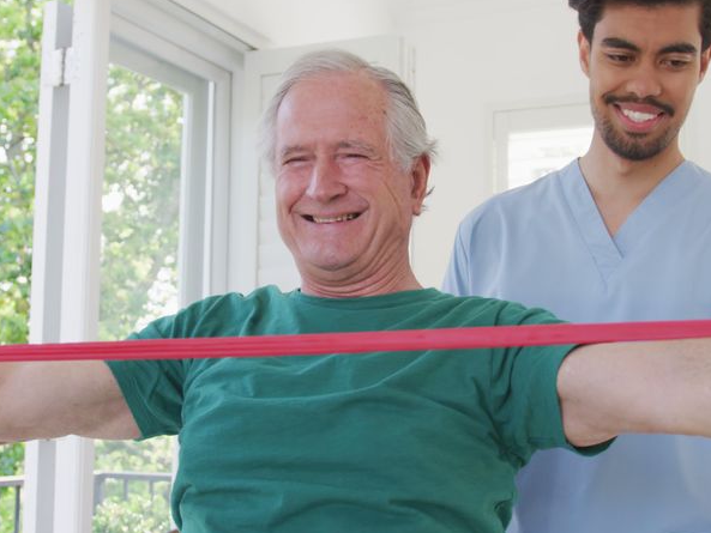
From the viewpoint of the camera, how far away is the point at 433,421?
1128 mm

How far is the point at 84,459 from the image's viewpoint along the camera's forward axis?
2.78m

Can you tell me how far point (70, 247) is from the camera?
9.21 feet

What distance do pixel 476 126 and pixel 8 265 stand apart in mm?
5136

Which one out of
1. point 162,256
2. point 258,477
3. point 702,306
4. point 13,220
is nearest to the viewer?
point 258,477

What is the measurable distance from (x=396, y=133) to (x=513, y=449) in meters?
0.43

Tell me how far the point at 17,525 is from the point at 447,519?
430 centimetres

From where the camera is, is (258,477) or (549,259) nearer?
(258,477)

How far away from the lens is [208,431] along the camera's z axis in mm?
1183

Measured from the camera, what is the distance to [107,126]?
3.01 m

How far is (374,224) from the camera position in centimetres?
134

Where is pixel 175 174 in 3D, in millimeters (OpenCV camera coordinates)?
(-583, -299, 3442)

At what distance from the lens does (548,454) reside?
1.46 meters

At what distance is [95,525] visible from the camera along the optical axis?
118 inches

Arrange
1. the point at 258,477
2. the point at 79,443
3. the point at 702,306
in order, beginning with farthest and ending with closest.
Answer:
the point at 79,443, the point at 702,306, the point at 258,477

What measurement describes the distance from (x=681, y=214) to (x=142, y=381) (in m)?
0.77

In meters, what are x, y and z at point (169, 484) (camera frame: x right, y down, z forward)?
(-0.59, 0.69, 3.34)

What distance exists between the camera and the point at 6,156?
27.8 ft

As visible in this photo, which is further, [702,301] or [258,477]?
[702,301]

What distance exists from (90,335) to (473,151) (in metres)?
2.23

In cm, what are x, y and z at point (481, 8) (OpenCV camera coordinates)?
(54, -111, 461)

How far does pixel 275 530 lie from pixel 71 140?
197 centimetres
